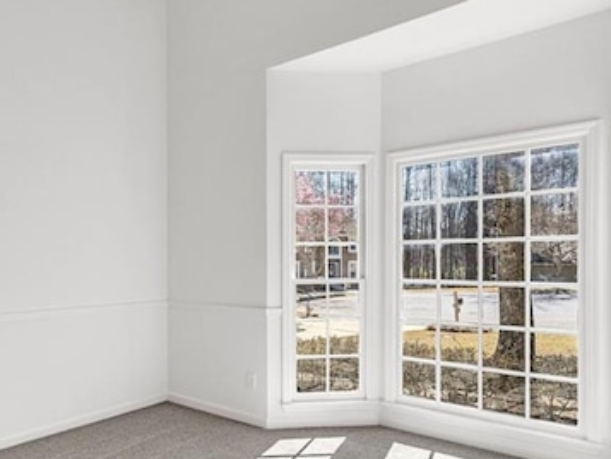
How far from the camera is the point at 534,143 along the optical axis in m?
3.58

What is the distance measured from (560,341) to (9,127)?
386 centimetres

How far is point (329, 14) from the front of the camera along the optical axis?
12.1 feet

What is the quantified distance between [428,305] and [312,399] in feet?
3.67

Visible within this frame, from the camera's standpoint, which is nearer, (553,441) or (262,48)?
(553,441)

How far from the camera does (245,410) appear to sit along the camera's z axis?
404cm

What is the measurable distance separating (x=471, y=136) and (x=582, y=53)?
753mm

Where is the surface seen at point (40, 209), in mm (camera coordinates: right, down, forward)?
(-1891, -138, 3656)

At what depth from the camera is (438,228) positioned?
3952mm

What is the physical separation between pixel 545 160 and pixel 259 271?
206cm

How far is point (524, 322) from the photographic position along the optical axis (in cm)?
362

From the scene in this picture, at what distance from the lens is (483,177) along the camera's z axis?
12.5ft

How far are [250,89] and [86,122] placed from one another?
4.19 ft

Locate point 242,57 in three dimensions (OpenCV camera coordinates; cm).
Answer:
(-50, -131, 417)

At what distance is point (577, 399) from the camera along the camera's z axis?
11.1 ft

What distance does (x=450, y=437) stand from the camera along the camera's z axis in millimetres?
3723

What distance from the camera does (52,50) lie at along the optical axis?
3784 millimetres

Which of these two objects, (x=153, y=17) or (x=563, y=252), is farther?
(x=153, y=17)

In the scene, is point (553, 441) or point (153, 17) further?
point (153, 17)

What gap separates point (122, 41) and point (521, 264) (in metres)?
3.43

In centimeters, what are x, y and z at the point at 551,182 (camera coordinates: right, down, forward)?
(154, -28, 357)
